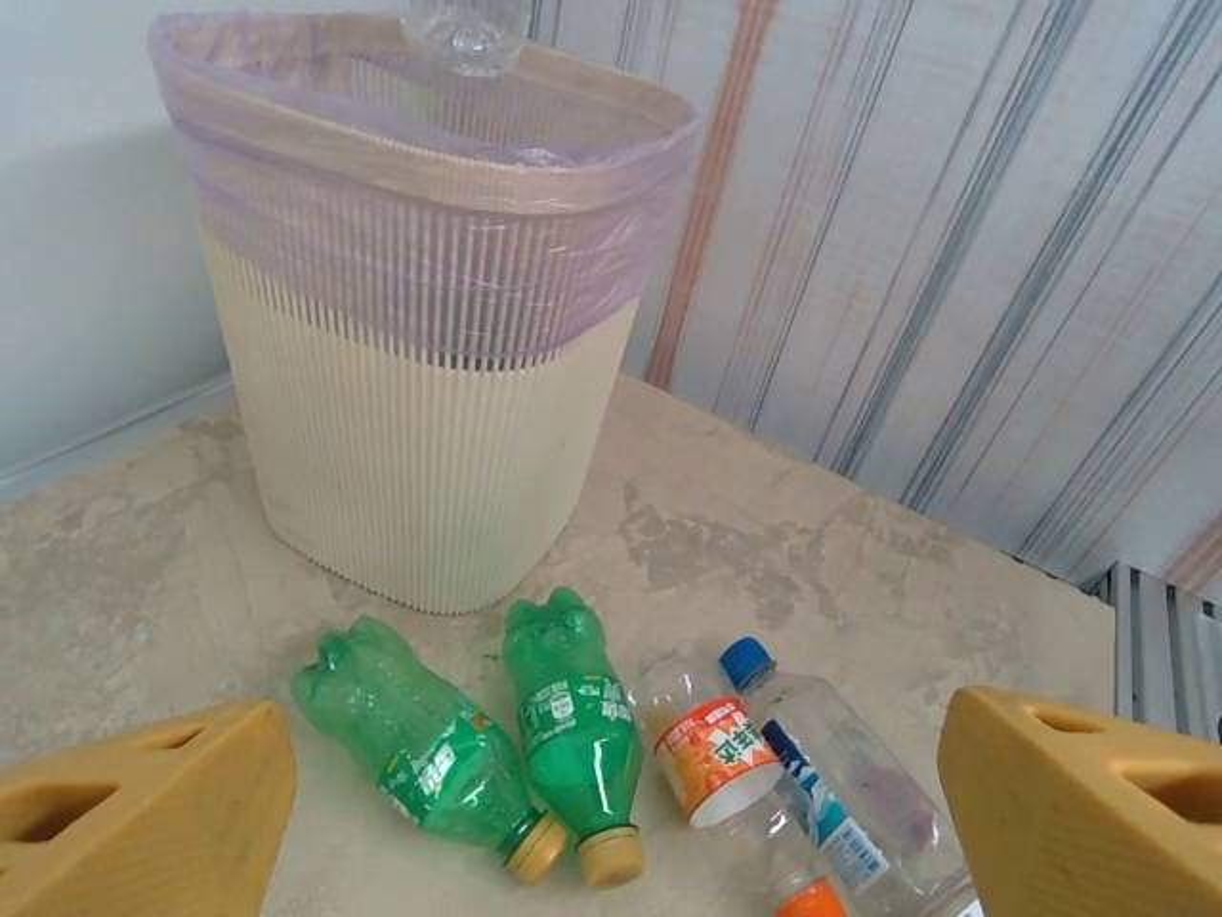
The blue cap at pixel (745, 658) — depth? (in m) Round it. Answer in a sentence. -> The blue cap at pixel (745, 658) lies at roughly 0.46 metres from the camera.
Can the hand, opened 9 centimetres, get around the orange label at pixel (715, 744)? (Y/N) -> Y
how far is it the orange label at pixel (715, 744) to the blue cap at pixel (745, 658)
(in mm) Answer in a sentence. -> The estimated distance from the blue cap at pixel (745, 658) to the orange label at pixel (715, 744) is 81 millimetres.
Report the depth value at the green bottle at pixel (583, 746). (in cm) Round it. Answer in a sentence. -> The green bottle at pixel (583, 746) appears at a camera distance of 38 centimetres.
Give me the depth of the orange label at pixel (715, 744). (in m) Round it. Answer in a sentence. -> The distance between the lens and the orange label at pixel (715, 744) is 0.39 metres.
